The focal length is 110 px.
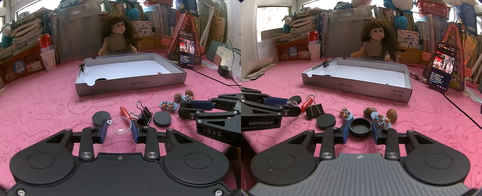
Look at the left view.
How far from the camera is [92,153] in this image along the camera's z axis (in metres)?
0.062

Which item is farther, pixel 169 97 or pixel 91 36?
pixel 91 36

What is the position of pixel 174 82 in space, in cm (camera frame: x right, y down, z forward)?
(15.3, -3.5, 28.8)

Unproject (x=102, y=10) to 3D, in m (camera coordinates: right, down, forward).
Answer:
(-0.098, -0.481, 0.498)

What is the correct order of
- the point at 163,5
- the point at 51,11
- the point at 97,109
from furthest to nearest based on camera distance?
1. the point at 163,5
2. the point at 51,11
3. the point at 97,109

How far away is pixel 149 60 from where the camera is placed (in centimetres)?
46.6

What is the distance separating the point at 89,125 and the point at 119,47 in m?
0.424

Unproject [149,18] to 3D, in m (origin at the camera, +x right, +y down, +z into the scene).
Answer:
(0.180, -0.461, 0.549)

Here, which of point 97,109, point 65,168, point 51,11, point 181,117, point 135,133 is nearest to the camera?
point 65,168

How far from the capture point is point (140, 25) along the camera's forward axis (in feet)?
1.780

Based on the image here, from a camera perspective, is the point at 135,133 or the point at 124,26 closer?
the point at 135,133

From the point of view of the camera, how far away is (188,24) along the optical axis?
1.202ft

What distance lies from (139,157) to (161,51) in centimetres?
66.0

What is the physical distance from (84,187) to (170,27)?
2.757 feet

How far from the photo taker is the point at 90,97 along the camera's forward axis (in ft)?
0.839

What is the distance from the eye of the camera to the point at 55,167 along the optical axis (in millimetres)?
43

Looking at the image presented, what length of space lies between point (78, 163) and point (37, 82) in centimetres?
45.4

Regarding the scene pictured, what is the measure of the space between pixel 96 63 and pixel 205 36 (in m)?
0.760

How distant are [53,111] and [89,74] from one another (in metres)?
0.183

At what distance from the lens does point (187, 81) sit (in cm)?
30.6

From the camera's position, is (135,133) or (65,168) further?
(135,133)

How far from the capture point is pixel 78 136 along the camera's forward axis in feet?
0.299

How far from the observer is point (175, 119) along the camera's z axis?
0.621 ft
